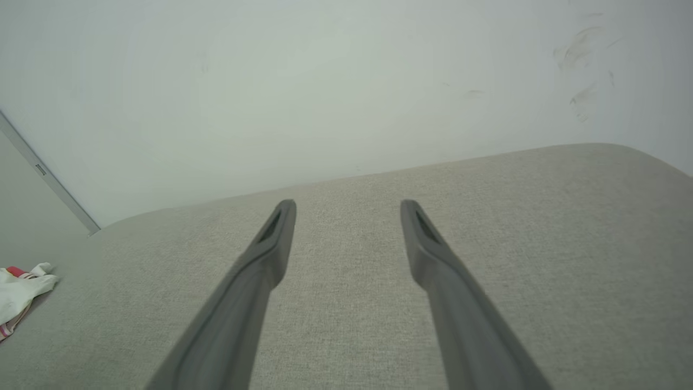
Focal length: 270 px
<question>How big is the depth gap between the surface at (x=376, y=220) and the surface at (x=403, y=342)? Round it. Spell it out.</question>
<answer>fourteen centimetres</answer>
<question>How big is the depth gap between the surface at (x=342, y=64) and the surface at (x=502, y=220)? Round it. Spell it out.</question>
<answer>twenty-five centimetres</answer>
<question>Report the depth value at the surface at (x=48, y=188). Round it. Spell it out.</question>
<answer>eighty-one centimetres</answer>
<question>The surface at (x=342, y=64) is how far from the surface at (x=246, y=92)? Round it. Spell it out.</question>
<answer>twenty-three centimetres</answer>
